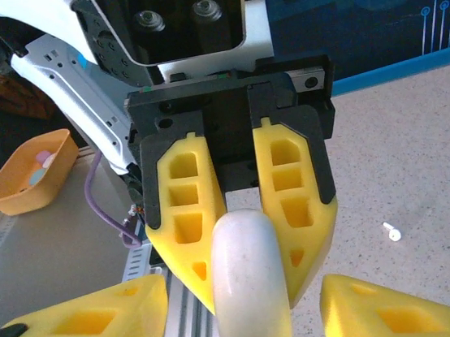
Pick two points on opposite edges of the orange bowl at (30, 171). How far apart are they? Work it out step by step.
Real size ≈ 25.2 cm
Edges: (5, 214), (67, 130)
Size in the image = √((67 − 5)² + (214 − 130)²) = 104 px
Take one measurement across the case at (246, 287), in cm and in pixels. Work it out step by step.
Real size ≈ 2.0 cm
Edges: (213, 292), (286, 283)
Size in the image = √((286 − 213)² + (292 − 283)²) = 74 px
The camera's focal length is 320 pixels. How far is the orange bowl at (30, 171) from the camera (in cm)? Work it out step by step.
Depth = focal length × real size / size in the image = 320 × 25.2 / 104 = 77.5 cm
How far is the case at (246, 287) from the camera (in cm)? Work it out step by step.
Depth = focal length × real size / size in the image = 320 × 2.0 / 74 = 8.6 cm
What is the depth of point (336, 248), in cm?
43.6
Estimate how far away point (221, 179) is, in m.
0.158
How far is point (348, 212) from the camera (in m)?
0.472
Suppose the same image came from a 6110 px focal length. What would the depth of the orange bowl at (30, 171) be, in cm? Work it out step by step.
Depth = focal length × real size / size in the image = 6110 × 25.2 / 104 = 1480.5 cm
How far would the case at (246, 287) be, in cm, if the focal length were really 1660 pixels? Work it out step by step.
Depth = focal length × real size / size in the image = 1660 × 2.0 / 74 = 44.9 cm
